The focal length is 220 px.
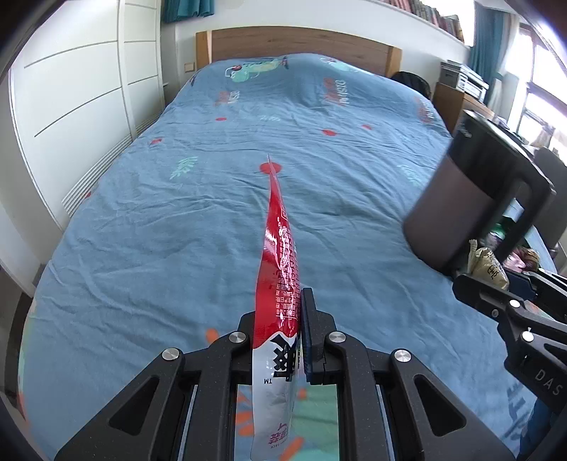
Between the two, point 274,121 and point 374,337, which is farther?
point 274,121

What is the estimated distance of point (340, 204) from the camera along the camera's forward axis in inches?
14.09

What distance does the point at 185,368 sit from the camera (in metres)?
0.063

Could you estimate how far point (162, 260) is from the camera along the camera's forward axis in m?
0.271

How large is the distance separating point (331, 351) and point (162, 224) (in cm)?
32.9

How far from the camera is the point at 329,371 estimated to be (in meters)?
0.064

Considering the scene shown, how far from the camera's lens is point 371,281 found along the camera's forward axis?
26.5 centimetres

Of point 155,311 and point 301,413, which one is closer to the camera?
point 301,413

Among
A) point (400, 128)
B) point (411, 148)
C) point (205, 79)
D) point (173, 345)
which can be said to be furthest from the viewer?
point (205, 79)

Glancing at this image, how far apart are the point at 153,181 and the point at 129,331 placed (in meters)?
0.319

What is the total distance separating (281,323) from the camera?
0.251 feet

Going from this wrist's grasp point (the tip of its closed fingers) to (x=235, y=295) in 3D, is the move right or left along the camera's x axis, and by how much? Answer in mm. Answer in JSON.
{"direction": "left", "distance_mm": 57}

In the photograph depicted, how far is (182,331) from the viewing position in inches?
8.26

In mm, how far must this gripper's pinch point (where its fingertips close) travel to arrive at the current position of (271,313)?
55

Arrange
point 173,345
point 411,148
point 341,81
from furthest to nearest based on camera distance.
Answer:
1. point 341,81
2. point 411,148
3. point 173,345

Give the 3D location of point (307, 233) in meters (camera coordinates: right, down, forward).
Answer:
(0.033, -0.009, 0.312)

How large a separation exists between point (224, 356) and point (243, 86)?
1218 mm

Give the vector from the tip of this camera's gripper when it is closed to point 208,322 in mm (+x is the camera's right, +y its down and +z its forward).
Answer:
(-84, 58, 88)

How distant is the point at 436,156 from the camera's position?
24.09 inches

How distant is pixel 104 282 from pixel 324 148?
0.536m

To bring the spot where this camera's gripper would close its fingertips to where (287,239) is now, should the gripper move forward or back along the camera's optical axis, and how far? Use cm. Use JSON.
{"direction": "back", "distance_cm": 3.8}

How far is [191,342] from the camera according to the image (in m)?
0.203

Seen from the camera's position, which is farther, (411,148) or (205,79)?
(205,79)

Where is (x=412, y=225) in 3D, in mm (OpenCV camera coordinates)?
(214, -24, 320)

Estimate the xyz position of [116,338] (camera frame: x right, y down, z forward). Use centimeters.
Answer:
(-21.2, 12.4, 19.1)

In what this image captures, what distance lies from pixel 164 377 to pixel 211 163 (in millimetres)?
456
